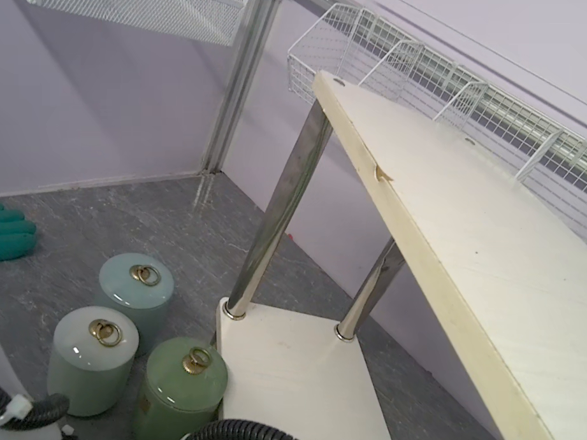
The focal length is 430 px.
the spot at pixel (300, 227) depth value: 82.9 centimeters.
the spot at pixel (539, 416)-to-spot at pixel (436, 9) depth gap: 51.2 centimeters.
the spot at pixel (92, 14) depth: 47.4 centimeters.
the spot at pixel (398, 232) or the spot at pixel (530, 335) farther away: The spot at pixel (398, 232).
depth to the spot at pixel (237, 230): 79.4 centimeters.
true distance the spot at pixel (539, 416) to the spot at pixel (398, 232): 10.7 centimeters.
